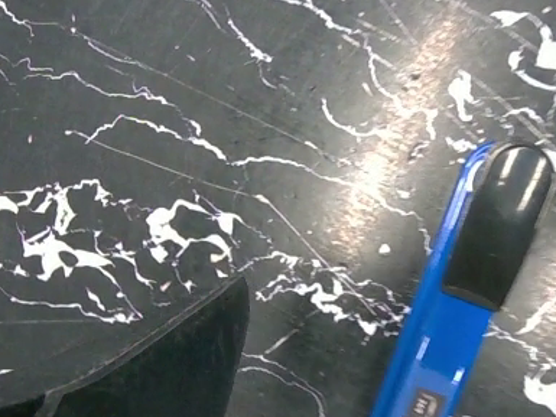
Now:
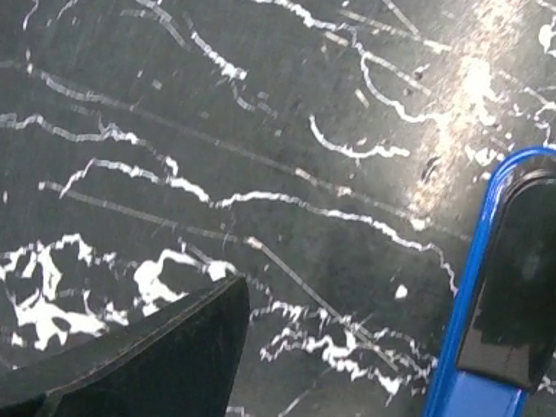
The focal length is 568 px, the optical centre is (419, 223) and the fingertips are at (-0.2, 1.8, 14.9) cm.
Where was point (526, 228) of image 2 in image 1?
[506, 181]
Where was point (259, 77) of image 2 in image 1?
[282, 62]
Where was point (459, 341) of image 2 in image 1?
[443, 272]
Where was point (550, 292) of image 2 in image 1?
[519, 231]
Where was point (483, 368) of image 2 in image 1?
[461, 292]
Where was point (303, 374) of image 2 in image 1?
[293, 315]
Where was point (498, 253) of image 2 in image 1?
[483, 198]
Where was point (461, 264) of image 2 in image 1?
[436, 229]
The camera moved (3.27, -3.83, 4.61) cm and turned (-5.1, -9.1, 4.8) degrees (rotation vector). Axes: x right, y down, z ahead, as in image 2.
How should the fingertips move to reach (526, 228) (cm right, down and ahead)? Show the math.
In image 1: (506, 181)
Lens distortion: small
With the camera's turn undone = (506, 181) rotated by (5.1, 9.1, -4.8) degrees = (597, 116)
Parallax in y = 116 - 228 = -112 px
Pixels from centre = 116 - 223 = -107 px
Depth = (focal length * move down - pixels from centre * move ahead) / parallax = (568 * (-3.83) - (-107) * 4.61) / (-112) = (-2175.44 - (-493.27)) / (-112) = -1682.17 / (-112) = 15.0 cm
Right of the camera = (x - centre x) * depth / focal length = (526 - 419) * 15.0 / 568 = 2.8 cm
Down from the camera = (y - centre y) * depth / focal length = (228 - 223) * 15.0 / 568 = 0.1 cm
From the fingertips = (right, down, depth) - fingertips = (2.8, 0.1, 15.0) - (-0.2, 1.8, 14.9) = (3.0, -1.7, 0.1) cm
Would closing now pinch that exact spot? maybe
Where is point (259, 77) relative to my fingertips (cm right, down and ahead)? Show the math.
In image 1: (282, 62)
Lens distortion: small
With the camera's turn undone = (282, 62) rotated by (5.1, 9.1, -4.8) degrees = (357, 19)
Parallax in x = 357 - 259 = 98 px
Pixels from centre = 357 - 419 = -62 px
Depth = (focal length * move right - pixels from centre * move ahead) / parallax = (568 * 3.27 - (-62) * 4.61) / 98 = (1857.36 - (-285.82)) / 98 = 2143.18 / 98 = 21.9 cm
Right of the camera = (x - centre x) * depth / focal length = (259 - 419) * 21.9 / 568 = -6.2 cm
Down from the camera = (y - centre y) * depth / focal length = (77 - 223) * 21.9 / 568 = -5.6 cm
From the fingertips = (right, down, depth) - fingertips = (-6.2, -5.6, 21.9) - (-0.2, 1.8, 14.9) = (-6.0, -7.4, 7.0) cm
Would closing now pinch that exact spot? no
